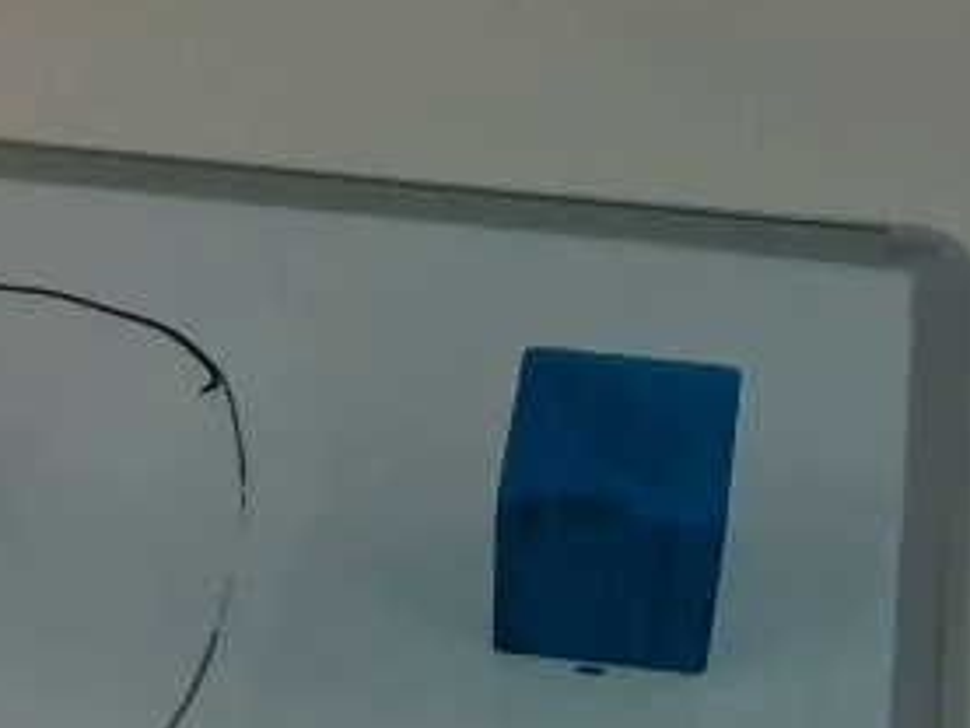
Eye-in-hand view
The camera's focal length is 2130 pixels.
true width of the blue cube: 4.8 cm
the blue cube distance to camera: 44.4 cm
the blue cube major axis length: 7.1 cm
